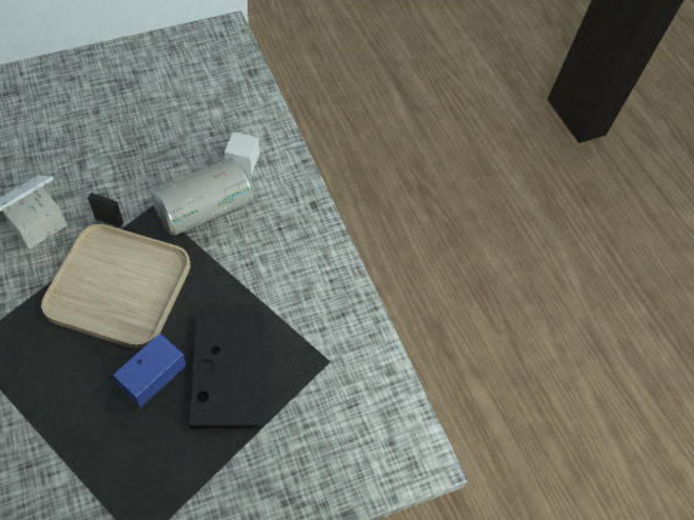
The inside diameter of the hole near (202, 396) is 1.4 centimetres.
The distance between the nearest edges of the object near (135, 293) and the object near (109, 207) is 0.8 centimetres.
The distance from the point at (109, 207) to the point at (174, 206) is 8.9 centimetres.
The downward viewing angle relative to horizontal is 58 deg.
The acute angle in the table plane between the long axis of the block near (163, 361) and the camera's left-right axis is 50 deg.
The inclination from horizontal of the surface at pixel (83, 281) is 0 deg.
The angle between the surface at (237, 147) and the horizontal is 1 deg.
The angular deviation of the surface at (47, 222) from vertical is 1 deg.
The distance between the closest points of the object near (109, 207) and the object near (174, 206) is 4.4 centimetres.
